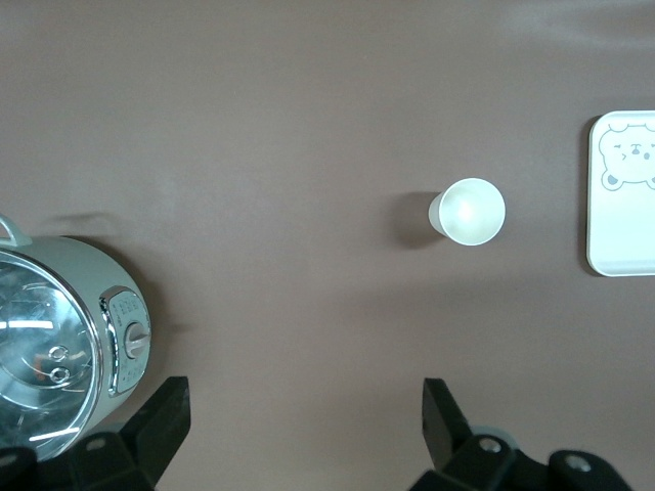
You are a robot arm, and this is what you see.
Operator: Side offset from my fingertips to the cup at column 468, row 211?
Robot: 189 mm right
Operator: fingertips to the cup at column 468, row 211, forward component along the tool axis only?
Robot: 363 mm
